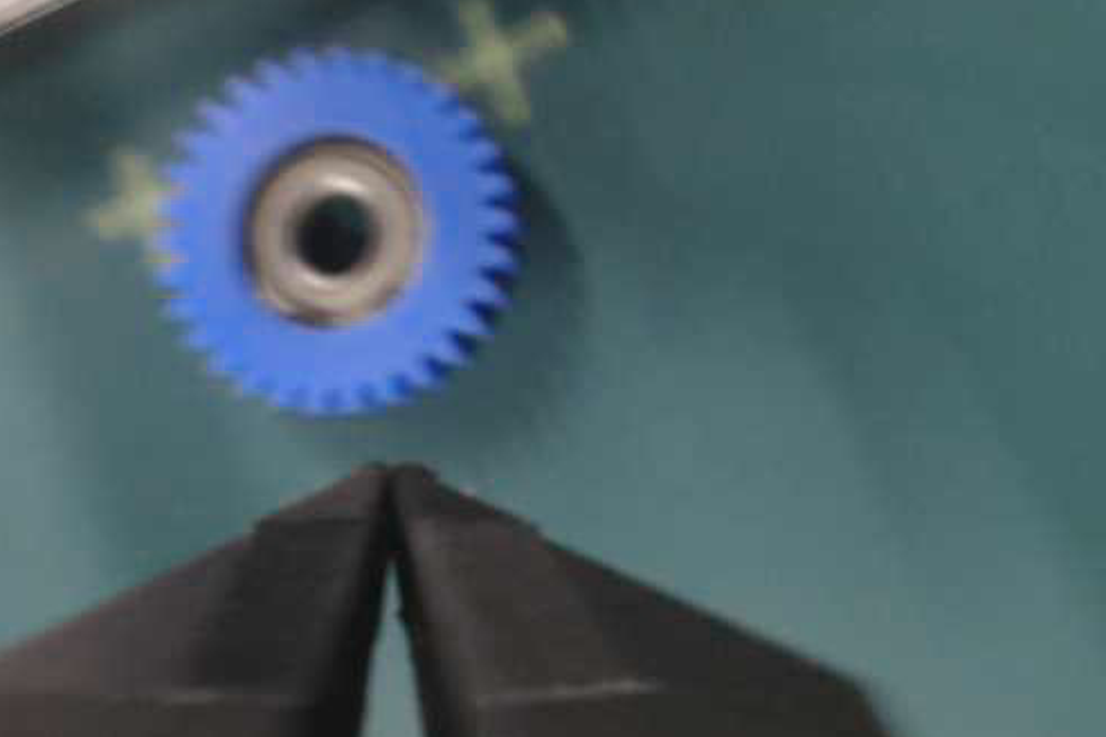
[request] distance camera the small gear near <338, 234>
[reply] 25.8 centimeters.
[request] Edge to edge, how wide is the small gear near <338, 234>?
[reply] 6.2 centimeters.
